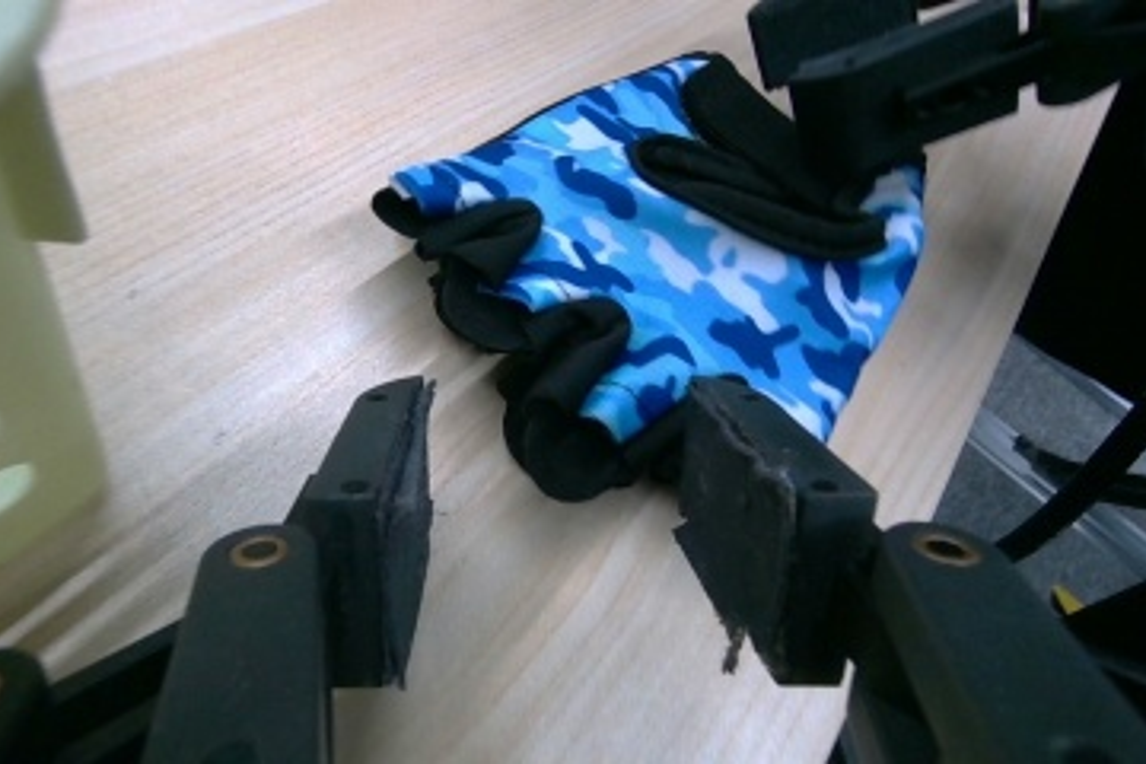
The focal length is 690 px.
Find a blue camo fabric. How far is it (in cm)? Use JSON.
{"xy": [749, 310], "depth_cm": 13.1}
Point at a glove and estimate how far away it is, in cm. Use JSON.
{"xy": [641, 243], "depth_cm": 13.3}
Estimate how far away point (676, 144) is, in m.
0.147
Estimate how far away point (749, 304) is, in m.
0.132
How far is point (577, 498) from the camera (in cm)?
11.8
